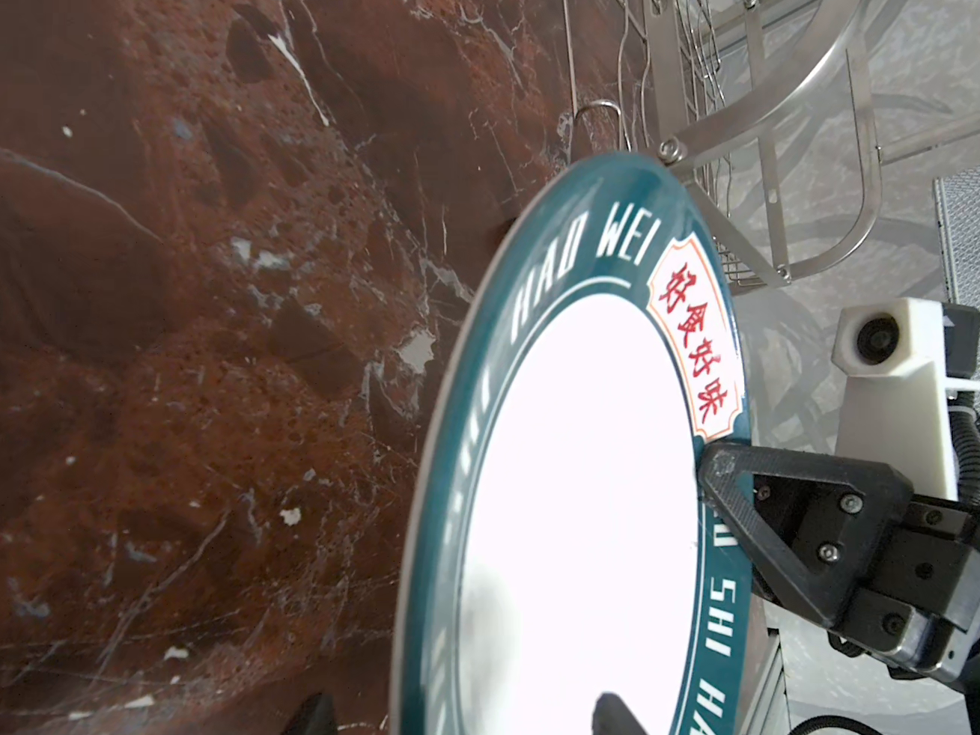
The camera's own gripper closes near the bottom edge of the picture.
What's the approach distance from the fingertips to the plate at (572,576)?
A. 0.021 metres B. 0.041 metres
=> B
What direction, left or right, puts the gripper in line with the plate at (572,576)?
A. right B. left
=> A
